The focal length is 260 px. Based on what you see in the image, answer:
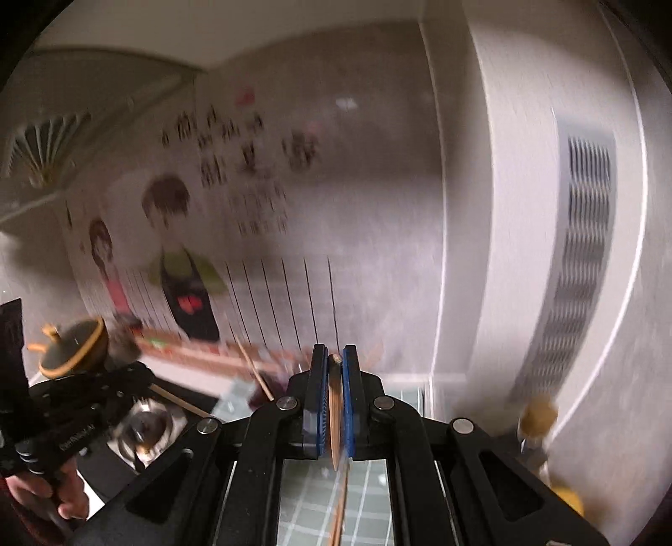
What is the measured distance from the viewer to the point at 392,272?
0.402 m

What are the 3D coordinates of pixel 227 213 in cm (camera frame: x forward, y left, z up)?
(41.9, 19.1, 12.7)

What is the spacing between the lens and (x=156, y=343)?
2.182 ft

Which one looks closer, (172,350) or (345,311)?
(345,311)

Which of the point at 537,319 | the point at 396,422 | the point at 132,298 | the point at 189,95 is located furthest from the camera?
the point at 132,298

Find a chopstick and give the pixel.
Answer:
[334,420]

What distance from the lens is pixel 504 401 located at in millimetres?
223

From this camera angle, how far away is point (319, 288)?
445mm

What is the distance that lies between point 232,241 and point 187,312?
0.838 feet

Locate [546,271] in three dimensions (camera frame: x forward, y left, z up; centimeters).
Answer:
(15.8, -17.3, 1.1)

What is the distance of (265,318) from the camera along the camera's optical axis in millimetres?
504

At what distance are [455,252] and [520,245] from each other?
15.3 cm

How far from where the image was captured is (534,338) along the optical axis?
0.609 feet

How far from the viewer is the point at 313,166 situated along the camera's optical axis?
0.355m

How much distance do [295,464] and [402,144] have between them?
551 millimetres

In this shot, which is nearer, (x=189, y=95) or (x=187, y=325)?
(x=189, y=95)

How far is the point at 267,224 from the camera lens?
1.353ft

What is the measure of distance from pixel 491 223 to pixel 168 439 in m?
0.669
